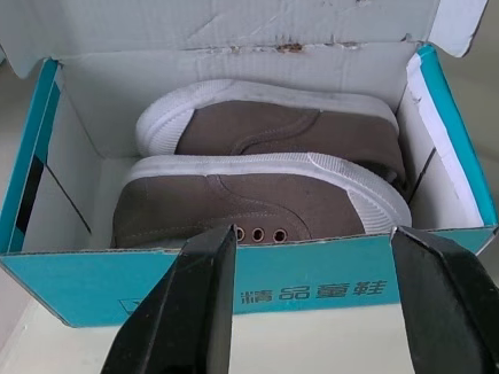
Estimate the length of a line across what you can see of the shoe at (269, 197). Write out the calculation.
Actual span ≈ 14.6 cm
Edges: (118, 202), (398, 194)
Span in the image = √((398 − 118)² + (202 − 194)²) = 280 px
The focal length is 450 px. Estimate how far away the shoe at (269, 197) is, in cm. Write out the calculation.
Depth = focal length × actual span ÷ span in the image = 450 × 14.6 ÷ 280 = 23.5 cm
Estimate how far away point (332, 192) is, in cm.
22.2
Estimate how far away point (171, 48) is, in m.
0.25
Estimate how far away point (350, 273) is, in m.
0.22
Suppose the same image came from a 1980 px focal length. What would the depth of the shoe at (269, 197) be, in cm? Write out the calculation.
Depth = focal length × actual span ÷ span in the image = 1980 × 14.6 ÷ 280 = 103.2 cm
